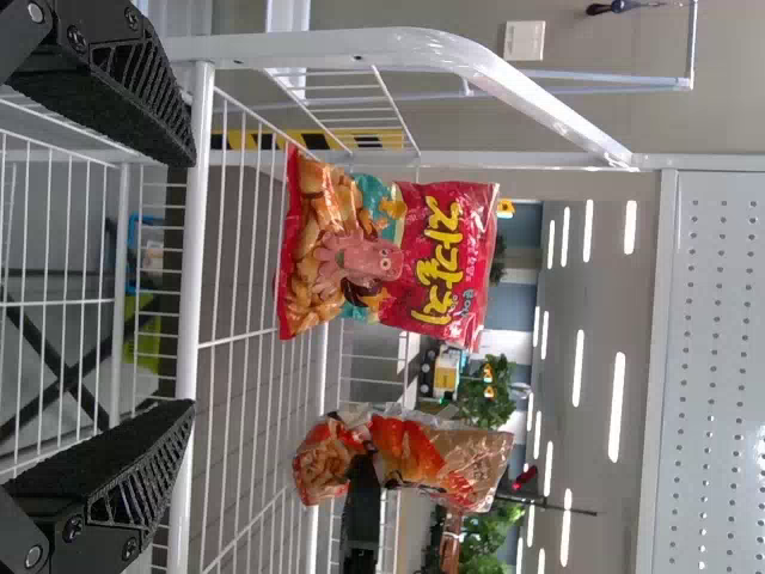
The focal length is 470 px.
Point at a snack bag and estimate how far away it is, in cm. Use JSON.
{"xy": [397, 256], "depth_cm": 42.3}
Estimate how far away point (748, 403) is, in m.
0.446
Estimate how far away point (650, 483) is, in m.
0.461
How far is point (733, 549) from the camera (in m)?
0.449
